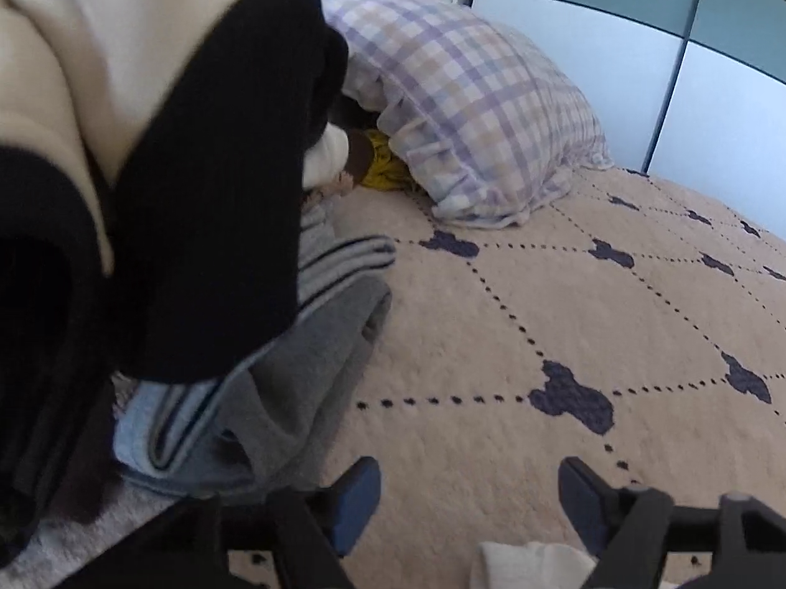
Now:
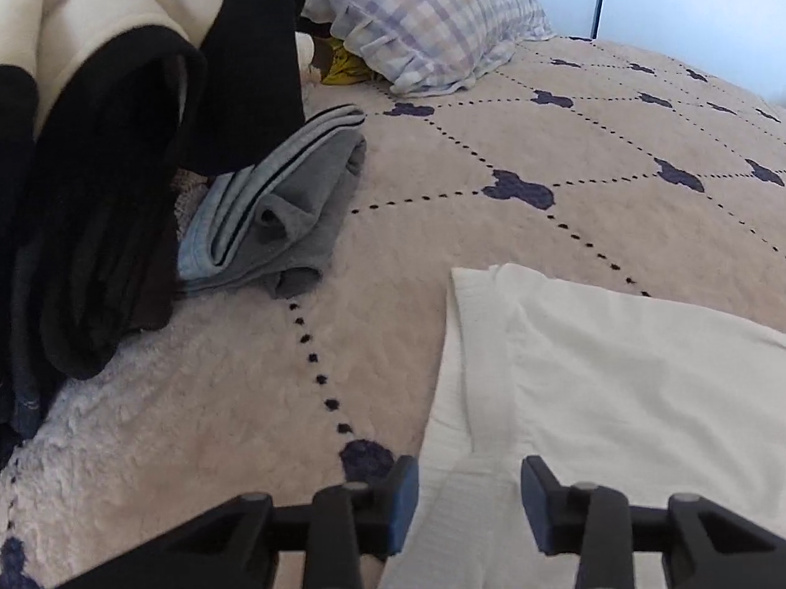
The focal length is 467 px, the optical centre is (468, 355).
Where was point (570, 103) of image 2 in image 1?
[631, 262]
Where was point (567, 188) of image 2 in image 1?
[629, 399]
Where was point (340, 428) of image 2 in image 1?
out of view
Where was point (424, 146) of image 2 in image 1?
[461, 306]
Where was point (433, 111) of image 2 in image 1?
[477, 251]
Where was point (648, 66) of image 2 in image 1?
[704, 214]
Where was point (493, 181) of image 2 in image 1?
[543, 380]
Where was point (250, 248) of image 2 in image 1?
[204, 464]
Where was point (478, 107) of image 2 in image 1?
[529, 254]
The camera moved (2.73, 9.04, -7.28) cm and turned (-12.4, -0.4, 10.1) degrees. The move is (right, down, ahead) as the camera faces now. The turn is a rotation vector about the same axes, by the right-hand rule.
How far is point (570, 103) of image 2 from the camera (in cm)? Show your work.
Same point in image 1: (631, 262)
Lens distortion: too large to triangulate
Estimated depth ≈ 56.6 cm
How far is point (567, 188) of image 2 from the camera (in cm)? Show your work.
Same point in image 1: (629, 399)
Lens distortion: too large to triangulate
Estimated depth ≈ 39.0 cm
